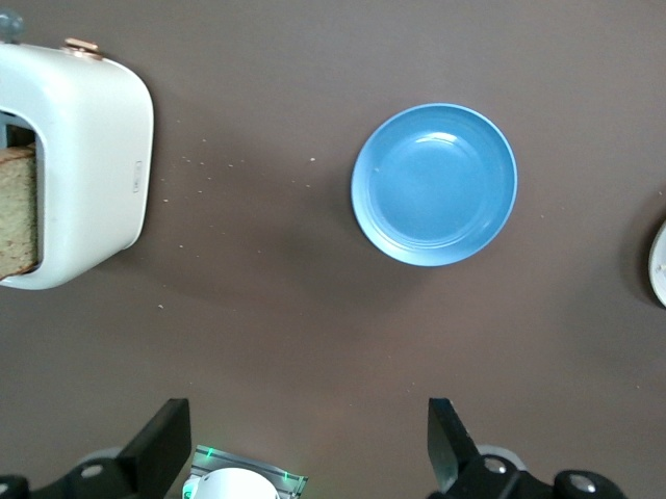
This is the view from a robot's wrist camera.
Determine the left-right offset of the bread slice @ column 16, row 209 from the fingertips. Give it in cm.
Left 27.2 centimetres.

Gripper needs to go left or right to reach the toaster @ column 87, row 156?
Left.

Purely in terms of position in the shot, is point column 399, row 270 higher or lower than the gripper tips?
Higher.

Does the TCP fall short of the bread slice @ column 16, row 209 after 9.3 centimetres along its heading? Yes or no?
Yes.

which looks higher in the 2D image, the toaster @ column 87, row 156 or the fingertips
The toaster @ column 87, row 156.

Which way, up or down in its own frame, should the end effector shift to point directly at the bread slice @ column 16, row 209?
Up.

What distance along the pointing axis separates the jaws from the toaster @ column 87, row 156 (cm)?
21.6 centimetres.

